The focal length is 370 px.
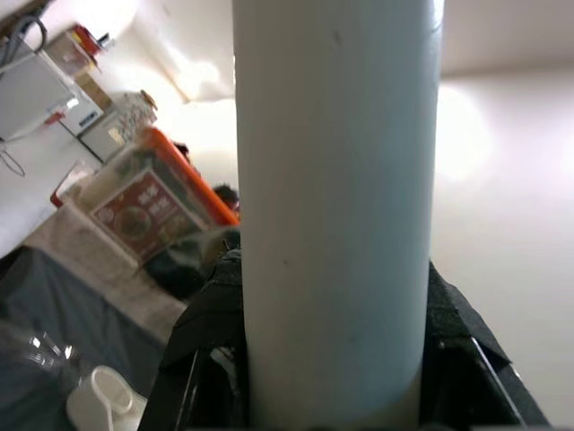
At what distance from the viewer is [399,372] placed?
0.191 ft

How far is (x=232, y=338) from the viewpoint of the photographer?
2.40 inches

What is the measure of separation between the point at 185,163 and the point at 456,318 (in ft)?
3.320

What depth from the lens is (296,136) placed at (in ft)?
0.179

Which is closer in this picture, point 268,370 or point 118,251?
point 268,370

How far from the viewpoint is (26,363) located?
37.1 cm

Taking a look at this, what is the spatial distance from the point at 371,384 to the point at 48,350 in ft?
1.559

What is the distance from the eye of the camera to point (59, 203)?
2.878ft

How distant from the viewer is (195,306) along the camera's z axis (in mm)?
70

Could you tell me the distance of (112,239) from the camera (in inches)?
38.05

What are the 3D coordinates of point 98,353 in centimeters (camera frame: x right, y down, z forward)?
(-26.2, 18.5, 49.7)

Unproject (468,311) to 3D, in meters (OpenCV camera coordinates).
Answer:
(0.032, 0.017, 0.067)

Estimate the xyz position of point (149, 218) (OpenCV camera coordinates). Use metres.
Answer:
(-0.385, 0.005, 0.996)

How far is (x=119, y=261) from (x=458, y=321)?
1.019 metres

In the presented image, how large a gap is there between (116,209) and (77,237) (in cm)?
11.3

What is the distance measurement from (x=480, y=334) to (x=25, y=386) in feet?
1.408

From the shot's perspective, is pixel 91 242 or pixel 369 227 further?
pixel 91 242

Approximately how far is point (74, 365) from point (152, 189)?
2.018 ft

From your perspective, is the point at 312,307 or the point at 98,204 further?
the point at 98,204

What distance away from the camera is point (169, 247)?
3.345 ft

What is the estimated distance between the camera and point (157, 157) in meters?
0.975
